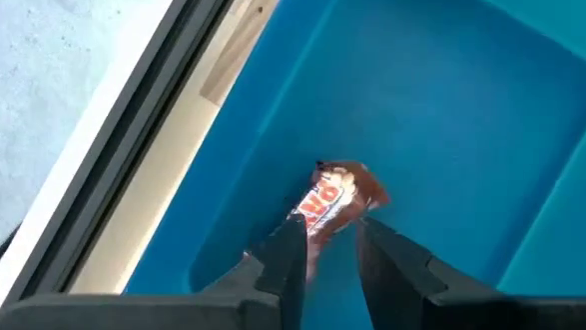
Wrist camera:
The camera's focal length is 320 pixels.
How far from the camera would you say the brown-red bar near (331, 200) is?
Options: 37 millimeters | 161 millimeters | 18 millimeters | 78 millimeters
161 millimeters
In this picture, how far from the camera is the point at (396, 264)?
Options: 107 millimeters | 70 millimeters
70 millimeters
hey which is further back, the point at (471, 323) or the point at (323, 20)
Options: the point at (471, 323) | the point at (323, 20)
the point at (323, 20)
